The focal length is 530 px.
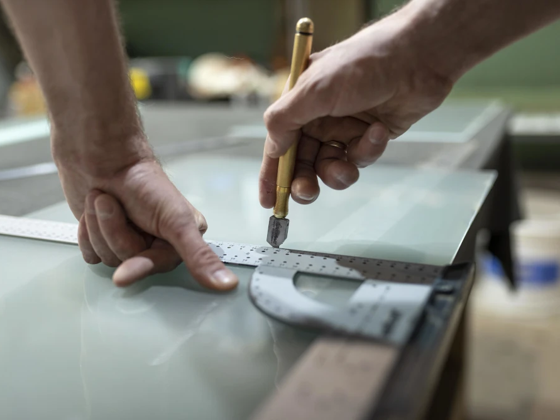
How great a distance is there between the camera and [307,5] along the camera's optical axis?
229 cm

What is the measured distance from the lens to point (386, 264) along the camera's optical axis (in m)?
0.53

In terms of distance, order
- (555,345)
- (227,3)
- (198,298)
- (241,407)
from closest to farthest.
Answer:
(241,407)
(198,298)
(555,345)
(227,3)

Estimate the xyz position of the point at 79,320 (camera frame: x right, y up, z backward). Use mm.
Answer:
(-178, -98, -472)

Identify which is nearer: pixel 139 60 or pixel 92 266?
pixel 92 266

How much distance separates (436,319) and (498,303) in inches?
57.0

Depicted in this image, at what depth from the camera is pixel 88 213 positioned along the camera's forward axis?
0.56 m

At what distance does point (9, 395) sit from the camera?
1.23ft

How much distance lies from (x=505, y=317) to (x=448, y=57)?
4.41 ft

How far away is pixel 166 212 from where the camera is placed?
0.54m

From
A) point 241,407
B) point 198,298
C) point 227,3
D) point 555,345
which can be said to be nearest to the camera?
point 241,407

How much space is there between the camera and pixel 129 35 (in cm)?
298

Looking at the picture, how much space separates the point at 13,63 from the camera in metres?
2.80

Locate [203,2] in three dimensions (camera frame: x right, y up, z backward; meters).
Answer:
(-0.39, 1.07, -2.76)

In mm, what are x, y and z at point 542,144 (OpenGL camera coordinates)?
(981, 245, -2015)

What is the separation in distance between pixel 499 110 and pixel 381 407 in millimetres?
1387

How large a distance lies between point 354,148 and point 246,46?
222cm

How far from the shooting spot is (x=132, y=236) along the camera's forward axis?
556 millimetres

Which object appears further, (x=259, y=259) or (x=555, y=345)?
(x=555, y=345)

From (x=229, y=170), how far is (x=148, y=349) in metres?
0.64

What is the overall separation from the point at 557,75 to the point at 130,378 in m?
2.43

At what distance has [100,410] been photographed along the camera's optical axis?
357 millimetres

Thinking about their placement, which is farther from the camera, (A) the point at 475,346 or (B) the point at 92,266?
(A) the point at 475,346
